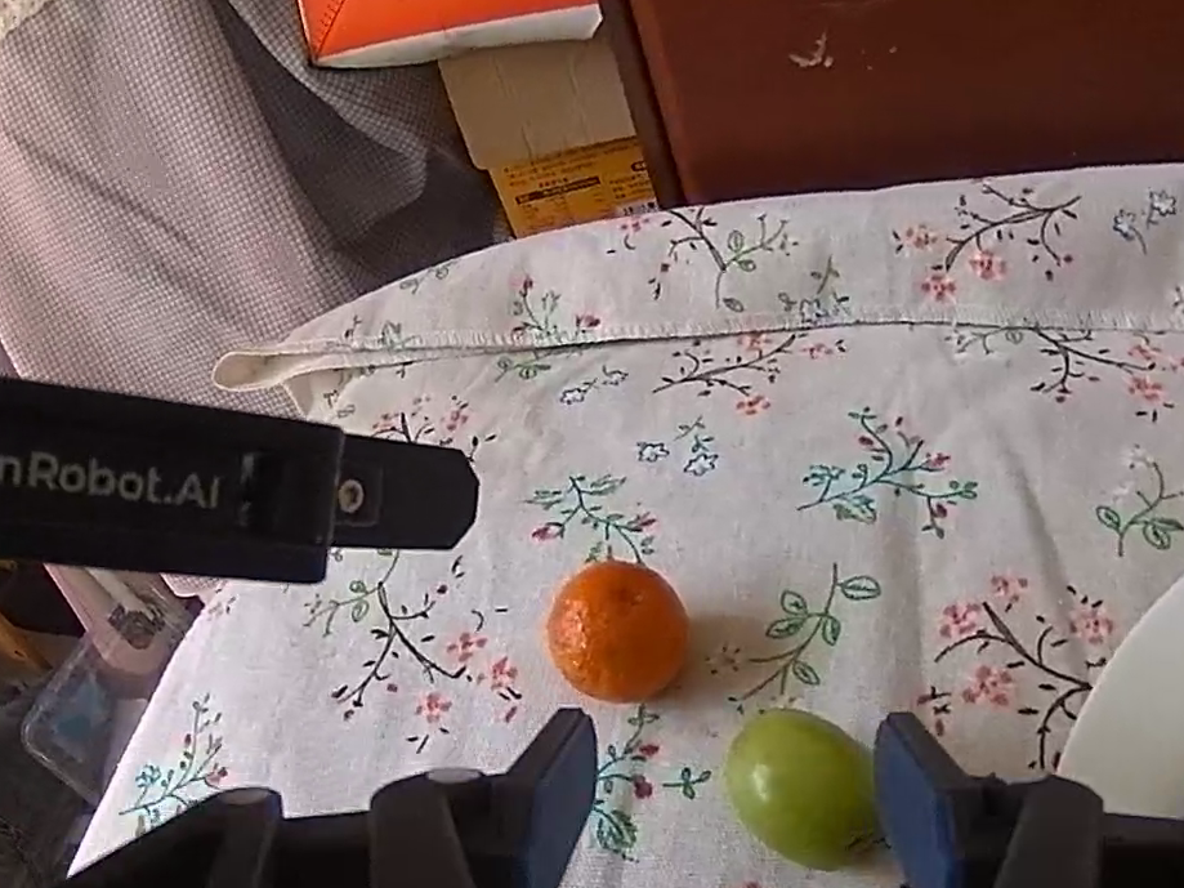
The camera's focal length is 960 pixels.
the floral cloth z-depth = 27 centimeters
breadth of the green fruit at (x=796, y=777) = 4 centimeters
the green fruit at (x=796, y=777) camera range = 18 centimeters
